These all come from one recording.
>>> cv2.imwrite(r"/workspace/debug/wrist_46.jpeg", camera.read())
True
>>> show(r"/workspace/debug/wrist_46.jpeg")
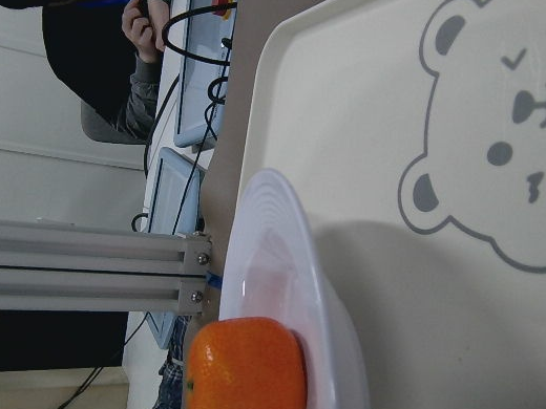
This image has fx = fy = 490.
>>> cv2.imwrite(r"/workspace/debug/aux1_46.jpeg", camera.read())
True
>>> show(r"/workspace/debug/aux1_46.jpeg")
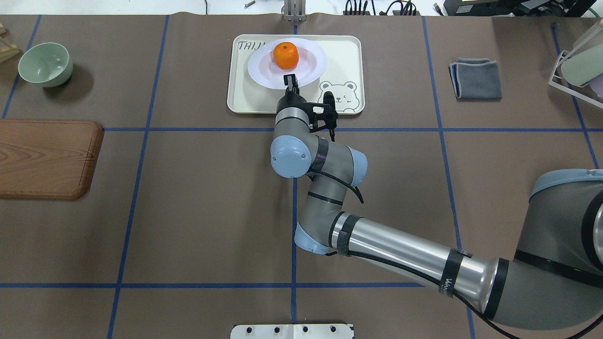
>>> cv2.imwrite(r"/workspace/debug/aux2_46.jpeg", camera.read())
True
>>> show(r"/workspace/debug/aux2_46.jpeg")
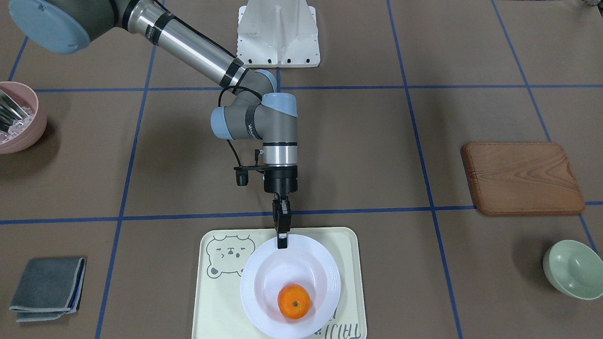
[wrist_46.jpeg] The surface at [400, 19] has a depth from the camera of 23.6 centimeters.
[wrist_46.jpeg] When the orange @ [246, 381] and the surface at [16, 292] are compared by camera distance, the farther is the surface at [16, 292].
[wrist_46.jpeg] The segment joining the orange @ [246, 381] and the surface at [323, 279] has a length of 6.4 centimeters.
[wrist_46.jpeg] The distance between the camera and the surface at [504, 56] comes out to 18.1 centimeters.
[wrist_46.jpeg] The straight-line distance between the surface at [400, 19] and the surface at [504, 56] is 7.0 centimeters.
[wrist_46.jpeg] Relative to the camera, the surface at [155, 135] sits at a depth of 104.5 centimeters.
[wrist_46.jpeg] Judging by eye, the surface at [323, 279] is 15.7 centimeters from the camera.
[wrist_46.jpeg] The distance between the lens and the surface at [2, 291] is 34.9 centimeters.
